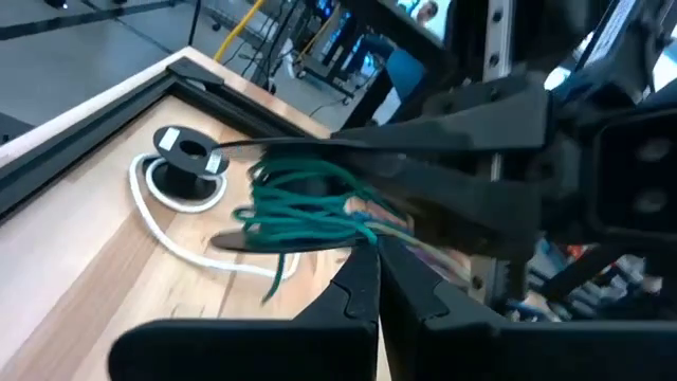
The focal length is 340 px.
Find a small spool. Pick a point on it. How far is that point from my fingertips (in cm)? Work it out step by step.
Where the fingertips would meet: at (373, 253), depth: about 11.0 cm
Small spool: at (196, 162), depth: about 29.7 cm
Ahead = object depth - fingertip depth = 29.7 - 11.0 = 18.7 cm
Right of the fingertips: about -13.6 cm
Down from the fingertips: about -4.6 cm
Straight-line distance = sqrt(ahead^2 + right^2 + down^2) = sqrt(18.7^2 + (-13.6)^2 + (-4.6)^2) = 23.6 cm
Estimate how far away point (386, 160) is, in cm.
12.1
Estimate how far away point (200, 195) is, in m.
0.313
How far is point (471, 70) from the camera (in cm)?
17.5
